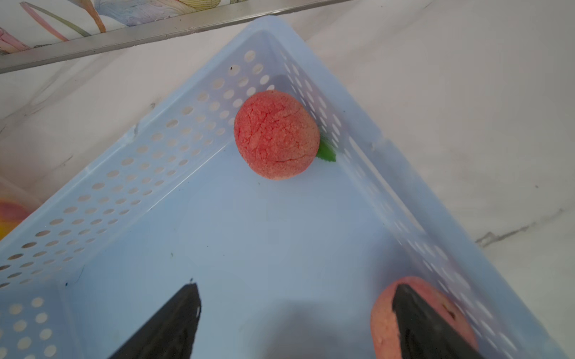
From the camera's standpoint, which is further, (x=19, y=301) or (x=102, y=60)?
(x=102, y=60)

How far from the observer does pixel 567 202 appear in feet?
0.538

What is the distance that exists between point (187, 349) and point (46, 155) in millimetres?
341

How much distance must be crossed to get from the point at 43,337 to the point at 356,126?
32.4 centimetres

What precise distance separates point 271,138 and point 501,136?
0.177 meters

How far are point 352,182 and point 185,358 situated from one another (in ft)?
0.497

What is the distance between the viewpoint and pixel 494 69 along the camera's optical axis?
18.4 centimetres

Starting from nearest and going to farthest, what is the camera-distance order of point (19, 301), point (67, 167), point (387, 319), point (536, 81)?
point (387, 319)
point (536, 81)
point (19, 301)
point (67, 167)

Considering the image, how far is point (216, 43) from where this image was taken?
0.258 metres

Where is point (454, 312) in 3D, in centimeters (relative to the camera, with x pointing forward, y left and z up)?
(14.0, -9.6, -7.1)

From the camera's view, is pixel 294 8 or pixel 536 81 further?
pixel 294 8

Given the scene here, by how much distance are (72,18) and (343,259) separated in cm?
41.6

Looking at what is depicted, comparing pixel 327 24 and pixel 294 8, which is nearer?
pixel 327 24

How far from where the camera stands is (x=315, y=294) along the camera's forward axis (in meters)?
0.198

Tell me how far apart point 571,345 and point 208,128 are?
28.8 centimetres

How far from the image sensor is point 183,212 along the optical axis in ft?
0.773

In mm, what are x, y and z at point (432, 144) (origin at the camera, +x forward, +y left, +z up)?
(189, -117, 27)

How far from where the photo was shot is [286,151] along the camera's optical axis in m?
0.165

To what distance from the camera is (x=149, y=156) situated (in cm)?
18.5

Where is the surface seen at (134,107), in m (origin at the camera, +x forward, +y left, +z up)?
(0.273, 0.173, 0.077)

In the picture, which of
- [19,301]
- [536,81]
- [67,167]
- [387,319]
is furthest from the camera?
[67,167]

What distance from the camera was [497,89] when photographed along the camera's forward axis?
0.182m

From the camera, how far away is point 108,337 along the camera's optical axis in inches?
9.51
